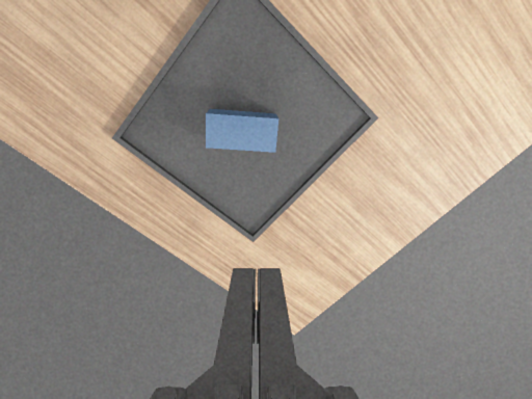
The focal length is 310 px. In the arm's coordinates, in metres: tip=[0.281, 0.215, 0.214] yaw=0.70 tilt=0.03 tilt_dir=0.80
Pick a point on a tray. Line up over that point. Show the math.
Tray: pixel (249, 78)
Where the gripper would land: (252, 145)
Offset right in the image ≈ -0.002 m
Offset up in the image ≈ 0.069 m
Image right, in the arm's axes = (cos(yaw), sin(yaw)) = (cos(0.70), sin(0.70)) = (0.765, 0.644)
Image up, in the arm's axes = (-sin(yaw), cos(yaw)) = (-0.644, 0.765)
Move = offset right · image right + offset up · image up = -0.002 · (0.765, 0.644) + 0.069 · (-0.644, 0.765) = (-0.046, 0.051) m
Target = tip + move = (0.281, 0.215) + (-0.046, 0.051) = (0.235, 0.266) m
Length of the move = √((-0.046)² + 0.051²) = 0.069 m
Lined up to begin with (within 0.02 m)? 0.069 ≥ 0.02, so no
